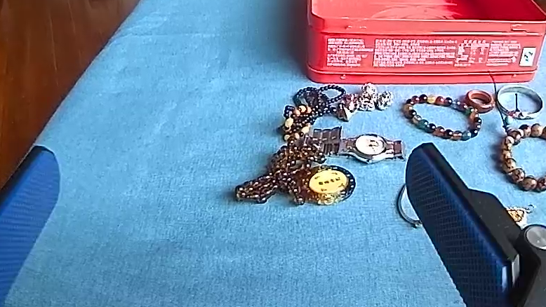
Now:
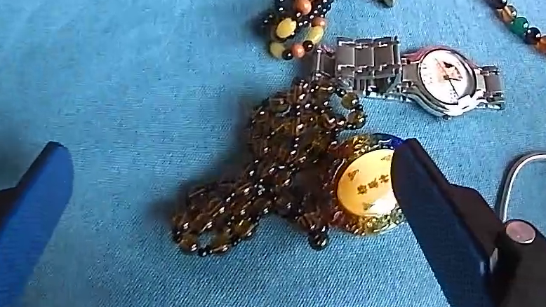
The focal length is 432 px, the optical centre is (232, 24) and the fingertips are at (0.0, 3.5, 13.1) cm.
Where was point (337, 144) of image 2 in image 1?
[310, 167]
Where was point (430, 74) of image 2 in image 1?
[361, 144]
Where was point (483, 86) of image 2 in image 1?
[391, 148]
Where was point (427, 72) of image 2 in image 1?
[359, 143]
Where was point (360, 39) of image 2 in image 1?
[325, 129]
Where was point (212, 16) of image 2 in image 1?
[258, 126]
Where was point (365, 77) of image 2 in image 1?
[325, 142]
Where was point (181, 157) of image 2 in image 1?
[239, 175]
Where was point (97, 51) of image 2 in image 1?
[200, 138]
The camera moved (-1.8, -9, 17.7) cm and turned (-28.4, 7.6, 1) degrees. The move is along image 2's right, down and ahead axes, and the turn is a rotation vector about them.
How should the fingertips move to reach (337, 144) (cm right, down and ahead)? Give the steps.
Same point in image 1: (310, 167)
Lens distortion: small
With the camera's turn undone = (310, 167) rotated by (28.4, -7.6, -1) degrees = (250, -54)
Parallax in y = -54 - 144 = -198 px
Pixels from centre = -54 - 24 = -78 px
Depth = (focal length * move down - pixels from centre * move ahead) / parallax = (432 * (-9) - (-78) * 17.7) / (-198) = (-3888 - (-1380.6)) / (-198) = -2507.4 / (-198) = 12.7 cm
Right of the camera: about 3.2 cm
Down from the camera: about 3.7 cm
Offset = (right, down, depth) - fingertips = (3.2, 3.7, 12.7) - (0.0, 3.5, 13.1) = (3.2, 0.2, -0.4) cm
Would the fingertips close on that exact spot? maybe
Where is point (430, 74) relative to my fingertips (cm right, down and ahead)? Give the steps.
Same point in image 1: (361, 144)
Lens distortion: large, but it mostly cancels out here
With the camera's turn undone = (361, 144) rotated by (28.4, -7.6, -1) degrees = (299, -77)
Parallax in y = -77 - 74 = -151 px
Pixels from centre = -77 - 24 = -101 px
Depth = (focal length * move down - pixels from centre * move ahead) / parallax = (432 * (-9) - (-101) * 17.7) / (-151) = (-3888 - (-1787.7)) / (-151) = -2100.3 / (-151) = 13.9 cm
Right of the camera: about 6.9 cm
Down from the camera: about 1.7 cm
Offset = (right, down, depth) - fingertips = (6.9, 1.7, 13.9) - (0.0, 3.5, 13.1) = (6.9, -1.8, 0.8) cm
Would the fingertips close on that exact spot? no
